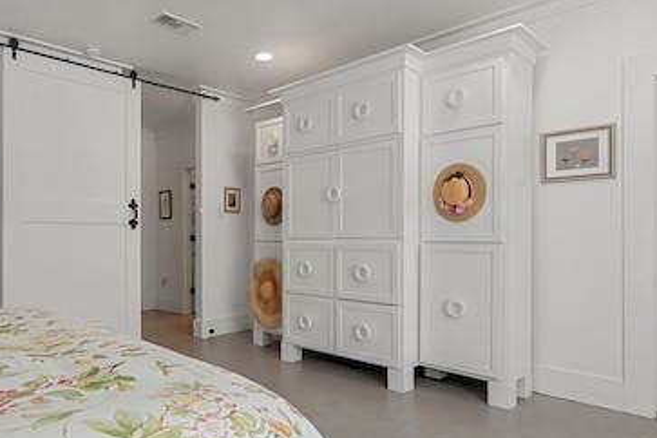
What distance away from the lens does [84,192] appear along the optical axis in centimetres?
376

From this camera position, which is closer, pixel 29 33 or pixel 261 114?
pixel 29 33

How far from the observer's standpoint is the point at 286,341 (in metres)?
3.80

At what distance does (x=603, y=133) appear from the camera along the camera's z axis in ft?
9.84

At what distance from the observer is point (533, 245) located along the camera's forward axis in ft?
10.5

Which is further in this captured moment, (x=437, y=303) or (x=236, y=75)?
(x=236, y=75)

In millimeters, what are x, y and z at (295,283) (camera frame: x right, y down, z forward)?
(-290, 538, 3753)

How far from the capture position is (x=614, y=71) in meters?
2.99

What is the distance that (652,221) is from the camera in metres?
2.82

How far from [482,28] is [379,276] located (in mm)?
1925

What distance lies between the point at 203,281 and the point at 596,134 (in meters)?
3.60

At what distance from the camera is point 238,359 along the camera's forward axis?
150 inches

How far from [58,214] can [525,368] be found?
12.0 feet

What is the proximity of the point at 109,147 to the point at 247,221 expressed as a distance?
5.81 feet

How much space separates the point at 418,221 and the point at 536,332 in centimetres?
106

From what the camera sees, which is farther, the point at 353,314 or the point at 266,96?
the point at 266,96

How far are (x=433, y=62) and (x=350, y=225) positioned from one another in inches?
48.6

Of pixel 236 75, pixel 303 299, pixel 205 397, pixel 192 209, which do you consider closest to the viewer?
pixel 205 397

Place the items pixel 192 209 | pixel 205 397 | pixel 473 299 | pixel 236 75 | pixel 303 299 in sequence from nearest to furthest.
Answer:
pixel 205 397, pixel 473 299, pixel 303 299, pixel 236 75, pixel 192 209

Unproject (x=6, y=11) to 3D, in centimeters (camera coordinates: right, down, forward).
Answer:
(-223, -142, 305)

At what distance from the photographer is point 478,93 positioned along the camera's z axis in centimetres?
300

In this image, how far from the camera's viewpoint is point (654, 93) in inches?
112

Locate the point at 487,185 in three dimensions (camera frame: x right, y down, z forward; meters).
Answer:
(0.95, -0.19, 2.94)
